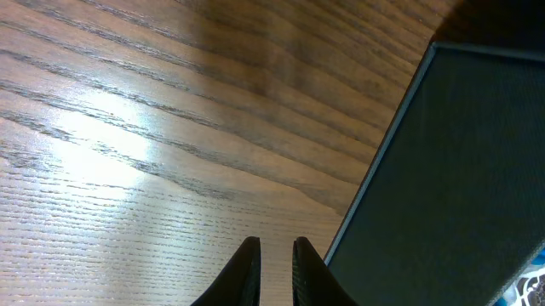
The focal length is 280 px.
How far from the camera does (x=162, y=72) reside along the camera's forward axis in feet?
0.365

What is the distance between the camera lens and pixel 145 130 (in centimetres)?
12.0

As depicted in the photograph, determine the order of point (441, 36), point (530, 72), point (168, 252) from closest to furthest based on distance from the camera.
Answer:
point (530, 72) → point (441, 36) → point (168, 252)

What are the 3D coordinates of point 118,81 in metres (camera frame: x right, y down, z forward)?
(-0.062, -0.029, 0.109)

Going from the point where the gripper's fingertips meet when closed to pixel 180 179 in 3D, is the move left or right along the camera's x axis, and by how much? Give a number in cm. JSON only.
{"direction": "left", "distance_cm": 4.5}

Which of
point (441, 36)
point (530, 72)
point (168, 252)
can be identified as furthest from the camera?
point (168, 252)

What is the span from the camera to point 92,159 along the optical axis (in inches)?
4.76

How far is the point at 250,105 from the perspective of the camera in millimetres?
126

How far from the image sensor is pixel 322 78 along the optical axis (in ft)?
0.422

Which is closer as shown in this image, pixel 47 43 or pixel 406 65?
pixel 47 43

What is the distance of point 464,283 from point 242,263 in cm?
8.9

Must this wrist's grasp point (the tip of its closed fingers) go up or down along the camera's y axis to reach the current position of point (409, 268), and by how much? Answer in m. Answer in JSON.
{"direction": "down", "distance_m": 0.019}

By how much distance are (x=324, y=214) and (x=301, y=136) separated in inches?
2.27

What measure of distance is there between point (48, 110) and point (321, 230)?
152mm

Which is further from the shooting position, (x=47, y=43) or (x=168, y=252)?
(x=168, y=252)

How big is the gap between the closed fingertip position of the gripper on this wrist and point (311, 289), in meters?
0.036

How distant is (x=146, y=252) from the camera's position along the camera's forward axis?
0.151 meters

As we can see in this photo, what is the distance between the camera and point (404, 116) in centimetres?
14.5

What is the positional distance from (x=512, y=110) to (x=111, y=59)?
0.487ft

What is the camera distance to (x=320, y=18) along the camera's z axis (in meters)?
0.116

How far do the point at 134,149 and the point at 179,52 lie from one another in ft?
0.157

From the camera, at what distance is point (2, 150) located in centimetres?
11.1

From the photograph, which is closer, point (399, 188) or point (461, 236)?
point (461, 236)

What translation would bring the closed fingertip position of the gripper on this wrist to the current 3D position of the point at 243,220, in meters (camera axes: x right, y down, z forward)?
(-0.017, 0.004, 0.062)

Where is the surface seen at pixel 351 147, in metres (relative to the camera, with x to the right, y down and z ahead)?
(0.042, -0.003, 0.150)

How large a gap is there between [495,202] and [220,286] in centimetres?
9.9

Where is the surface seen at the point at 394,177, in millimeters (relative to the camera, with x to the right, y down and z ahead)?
(63, 12, 143)
